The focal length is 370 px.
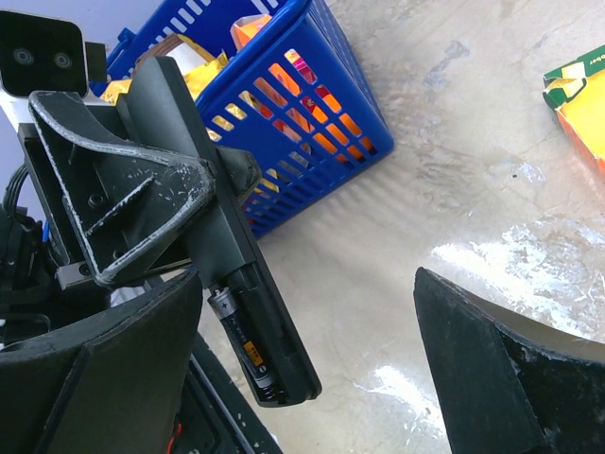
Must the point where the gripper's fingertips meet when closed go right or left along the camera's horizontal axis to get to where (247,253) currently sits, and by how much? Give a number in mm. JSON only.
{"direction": "left", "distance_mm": 22}

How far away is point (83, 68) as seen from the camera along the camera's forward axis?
0.214 m

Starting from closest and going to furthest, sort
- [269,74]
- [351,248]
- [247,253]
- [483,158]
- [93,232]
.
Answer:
[247,253] < [93,232] < [269,74] < [483,158] < [351,248]

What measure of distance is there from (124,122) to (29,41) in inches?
2.36

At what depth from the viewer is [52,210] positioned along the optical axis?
17.7 centimetres

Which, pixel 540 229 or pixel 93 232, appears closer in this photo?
pixel 93 232

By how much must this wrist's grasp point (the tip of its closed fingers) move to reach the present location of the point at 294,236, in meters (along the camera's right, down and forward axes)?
(-0.018, -0.013, 0.309)

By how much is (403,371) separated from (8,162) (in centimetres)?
57.3

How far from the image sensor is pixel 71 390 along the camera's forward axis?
2.70 inches

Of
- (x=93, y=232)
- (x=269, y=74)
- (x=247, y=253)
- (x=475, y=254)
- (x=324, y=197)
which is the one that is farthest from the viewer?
(x=324, y=197)

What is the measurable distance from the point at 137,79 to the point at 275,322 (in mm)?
114

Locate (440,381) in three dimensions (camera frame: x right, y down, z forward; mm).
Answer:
(42, 48, 119)

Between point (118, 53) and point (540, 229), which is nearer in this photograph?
point (540, 229)

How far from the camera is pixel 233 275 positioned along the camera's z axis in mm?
144

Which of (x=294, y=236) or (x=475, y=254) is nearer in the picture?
(x=475, y=254)

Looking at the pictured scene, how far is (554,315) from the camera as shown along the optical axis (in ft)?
0.873

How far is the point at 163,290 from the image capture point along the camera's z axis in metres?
0.116

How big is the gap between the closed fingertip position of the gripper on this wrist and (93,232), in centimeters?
9.8

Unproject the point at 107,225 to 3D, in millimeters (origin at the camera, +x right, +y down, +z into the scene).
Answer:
(-91, -3, 165)

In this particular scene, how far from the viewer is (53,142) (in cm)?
17.5

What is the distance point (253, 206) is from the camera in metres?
0.426

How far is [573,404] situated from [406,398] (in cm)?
27.9

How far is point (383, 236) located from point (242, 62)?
21.2 cm

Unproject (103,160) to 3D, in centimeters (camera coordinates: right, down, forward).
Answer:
(-9.6, -3.4, 17.2)

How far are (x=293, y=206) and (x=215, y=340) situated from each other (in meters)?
0.206

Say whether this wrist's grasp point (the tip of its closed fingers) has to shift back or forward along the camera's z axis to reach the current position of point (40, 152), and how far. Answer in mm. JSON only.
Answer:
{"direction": "forward", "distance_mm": 35}

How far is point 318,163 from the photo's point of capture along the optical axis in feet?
1.272
